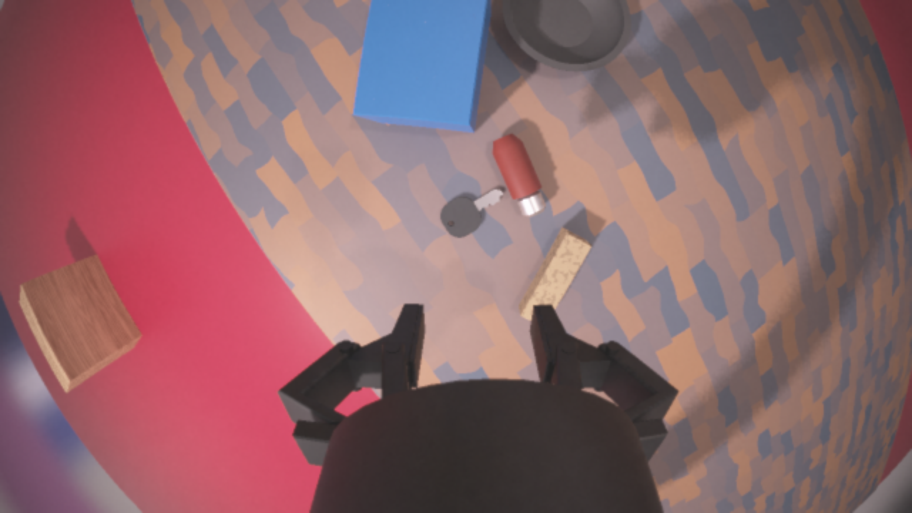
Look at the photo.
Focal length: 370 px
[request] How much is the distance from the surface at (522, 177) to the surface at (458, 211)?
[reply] 4.9 centimetres.
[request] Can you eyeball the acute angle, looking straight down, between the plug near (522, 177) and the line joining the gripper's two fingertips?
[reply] 65°.
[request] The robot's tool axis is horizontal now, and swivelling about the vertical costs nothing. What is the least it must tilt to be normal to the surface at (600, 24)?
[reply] 56°.
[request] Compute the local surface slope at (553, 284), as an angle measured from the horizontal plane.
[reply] 0°.
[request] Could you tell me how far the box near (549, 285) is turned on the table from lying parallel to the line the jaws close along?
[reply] 65°.
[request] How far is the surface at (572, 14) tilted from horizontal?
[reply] 0°.
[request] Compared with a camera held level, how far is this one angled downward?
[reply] 74°.
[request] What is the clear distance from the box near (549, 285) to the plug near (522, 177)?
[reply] 1.9 centimetres.
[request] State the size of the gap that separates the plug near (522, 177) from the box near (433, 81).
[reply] 1.3 centimetres.
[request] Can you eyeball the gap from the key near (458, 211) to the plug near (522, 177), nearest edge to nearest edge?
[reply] 0.6 centimetres.
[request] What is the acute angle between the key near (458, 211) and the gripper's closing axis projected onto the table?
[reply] 33°.
